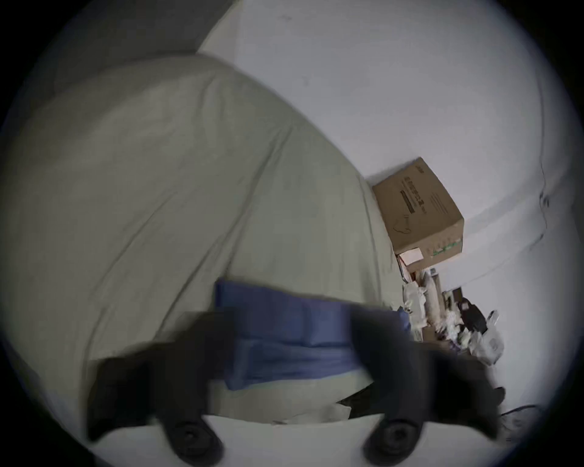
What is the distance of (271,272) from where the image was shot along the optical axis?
23.5 centimetres

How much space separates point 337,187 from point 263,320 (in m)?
0.533

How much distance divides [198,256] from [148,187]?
0.345 ft

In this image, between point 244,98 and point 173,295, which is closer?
point 173,295

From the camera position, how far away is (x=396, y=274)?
78.4 cm

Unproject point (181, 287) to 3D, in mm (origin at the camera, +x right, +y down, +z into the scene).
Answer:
(-110, 53, 144)

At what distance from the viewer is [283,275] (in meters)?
0.249

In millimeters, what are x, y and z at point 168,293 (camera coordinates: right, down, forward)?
(-118, 57, 132)

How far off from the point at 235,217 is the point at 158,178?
0.119 metres

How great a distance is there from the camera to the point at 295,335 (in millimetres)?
208

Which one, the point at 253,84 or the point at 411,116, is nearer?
the point at 253,84

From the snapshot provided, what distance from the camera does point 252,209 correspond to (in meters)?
0.262

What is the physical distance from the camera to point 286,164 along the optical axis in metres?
0.401

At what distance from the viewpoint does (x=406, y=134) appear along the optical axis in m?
0.875

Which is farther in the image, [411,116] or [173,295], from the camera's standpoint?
[411,116]

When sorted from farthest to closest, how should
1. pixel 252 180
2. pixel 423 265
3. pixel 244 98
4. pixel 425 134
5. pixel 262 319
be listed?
pixel 423 265
pixel 425 134
pixel 244 98
pixel 252 180
pixel 262 319

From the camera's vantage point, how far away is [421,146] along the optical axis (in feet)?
3.013

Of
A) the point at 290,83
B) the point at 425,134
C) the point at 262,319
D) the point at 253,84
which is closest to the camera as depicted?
the point at 262,319

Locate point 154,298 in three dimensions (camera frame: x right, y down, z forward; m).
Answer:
(-0.127, 0.059, 0.120)

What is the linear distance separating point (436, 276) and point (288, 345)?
79.41 inches

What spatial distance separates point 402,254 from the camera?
96.1 cm

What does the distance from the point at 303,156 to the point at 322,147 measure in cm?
29.0

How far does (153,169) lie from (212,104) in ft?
0.852
